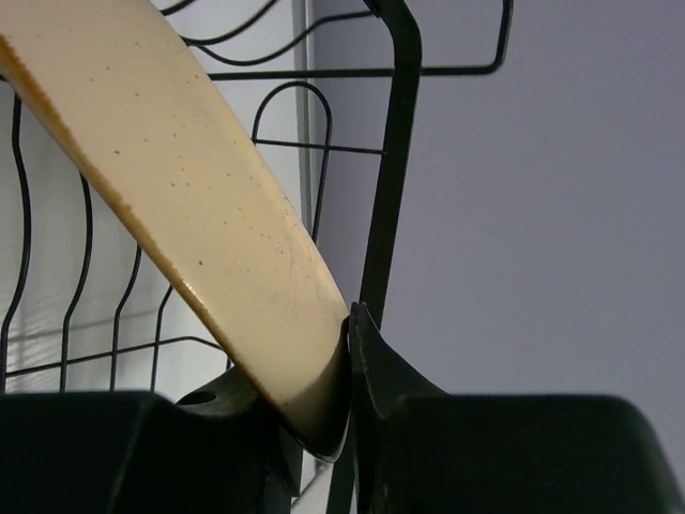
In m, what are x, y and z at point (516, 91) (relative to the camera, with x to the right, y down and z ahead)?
(0.136, -0.133, 0.332)

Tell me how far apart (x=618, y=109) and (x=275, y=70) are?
0.27 meters

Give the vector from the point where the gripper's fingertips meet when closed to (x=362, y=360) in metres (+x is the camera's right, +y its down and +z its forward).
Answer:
(0.009, 0.003, -0.056)

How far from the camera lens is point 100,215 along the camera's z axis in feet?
0.80

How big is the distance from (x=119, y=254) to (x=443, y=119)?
27.8cm

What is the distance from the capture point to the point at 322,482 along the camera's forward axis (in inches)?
21.01

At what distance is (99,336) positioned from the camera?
0.841 feet

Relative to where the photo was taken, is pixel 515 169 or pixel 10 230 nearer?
pixel 10 230

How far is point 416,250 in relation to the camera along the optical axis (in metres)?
0.42

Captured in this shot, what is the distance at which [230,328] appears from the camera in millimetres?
68

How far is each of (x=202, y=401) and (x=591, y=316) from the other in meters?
0.37

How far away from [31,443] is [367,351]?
7.3 centimetres

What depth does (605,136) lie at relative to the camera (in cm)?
31.1

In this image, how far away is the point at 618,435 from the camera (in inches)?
1.23

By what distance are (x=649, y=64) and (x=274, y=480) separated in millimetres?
351

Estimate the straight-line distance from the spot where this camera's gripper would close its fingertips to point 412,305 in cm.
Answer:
31.0

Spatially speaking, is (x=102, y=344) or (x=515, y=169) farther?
(x=515, y=169)

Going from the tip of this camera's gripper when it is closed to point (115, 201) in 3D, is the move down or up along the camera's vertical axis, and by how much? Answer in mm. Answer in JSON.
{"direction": "up", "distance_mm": 27}

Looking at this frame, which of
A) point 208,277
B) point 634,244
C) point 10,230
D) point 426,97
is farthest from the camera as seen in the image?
point 426,97

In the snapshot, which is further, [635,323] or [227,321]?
[635,323]

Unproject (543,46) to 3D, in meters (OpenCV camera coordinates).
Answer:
(0.148, -0.160, 0.313)

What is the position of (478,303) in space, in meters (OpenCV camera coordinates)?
(0.129, 0.042, 0.407)

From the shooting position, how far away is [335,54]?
39.9 centimetres

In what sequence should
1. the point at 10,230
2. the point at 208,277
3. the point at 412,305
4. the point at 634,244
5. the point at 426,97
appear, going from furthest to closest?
the point at 412,305 > the point at 426,97 > the point at 634,244 > the point at 10,230 > the point at 208,277

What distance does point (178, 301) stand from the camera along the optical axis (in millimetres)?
305

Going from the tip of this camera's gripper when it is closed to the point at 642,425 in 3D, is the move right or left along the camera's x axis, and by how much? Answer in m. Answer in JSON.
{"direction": "right", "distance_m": 0.028}

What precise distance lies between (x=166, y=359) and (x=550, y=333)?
324 mm
